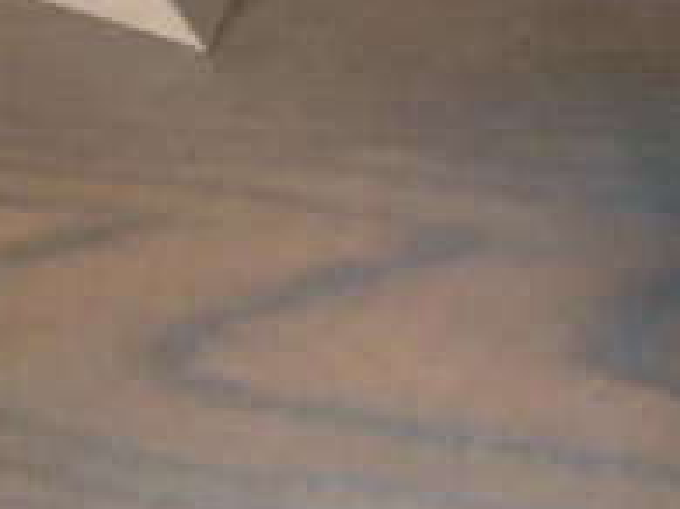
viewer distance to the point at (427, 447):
334 millimeters
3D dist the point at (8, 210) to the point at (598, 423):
206 millimeters
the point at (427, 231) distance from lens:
354 millimeters
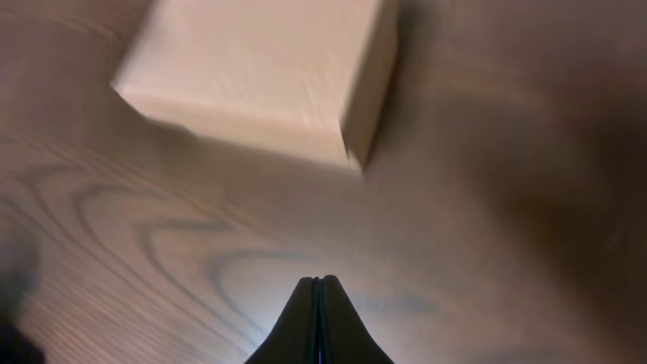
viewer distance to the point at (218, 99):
233 millimeters
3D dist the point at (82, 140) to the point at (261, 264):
299 millimeters
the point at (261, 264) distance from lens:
301 millimeters
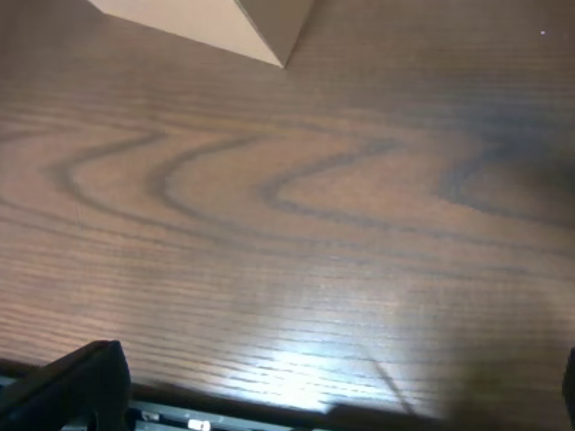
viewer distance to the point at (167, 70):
412 millimeters
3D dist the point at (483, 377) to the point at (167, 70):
350 millimeters
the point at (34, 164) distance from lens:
439 millimeters
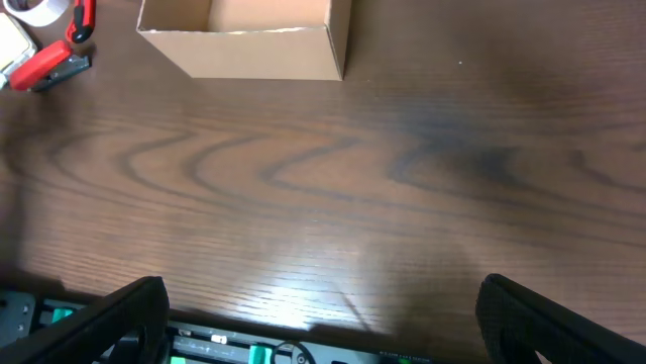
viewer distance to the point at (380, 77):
357 millimeters
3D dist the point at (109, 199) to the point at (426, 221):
371 millimeters
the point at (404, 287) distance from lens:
312 millimeters
